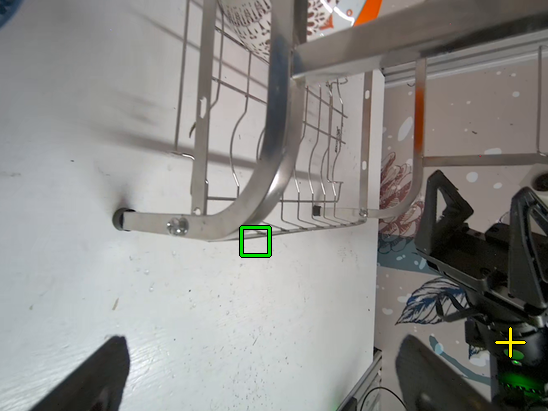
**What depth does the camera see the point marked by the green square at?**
33.8 centimetres.

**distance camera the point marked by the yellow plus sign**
28.7 centimetres.

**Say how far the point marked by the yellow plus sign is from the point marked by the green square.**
26.9 centimetres.

